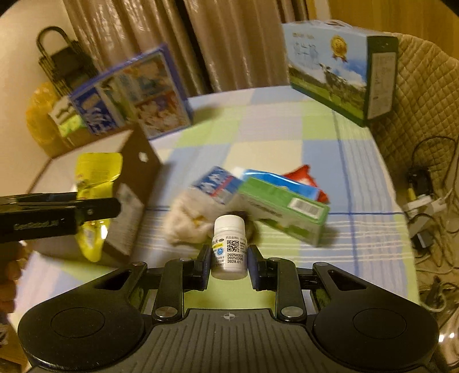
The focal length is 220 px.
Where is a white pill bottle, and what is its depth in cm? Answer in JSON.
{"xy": [230, 241], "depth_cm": 13.5}
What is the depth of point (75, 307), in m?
0.049
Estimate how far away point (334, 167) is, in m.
0.338
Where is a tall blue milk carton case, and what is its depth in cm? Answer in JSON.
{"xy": [343, 65], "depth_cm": 33.0}
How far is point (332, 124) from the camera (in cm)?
41.3
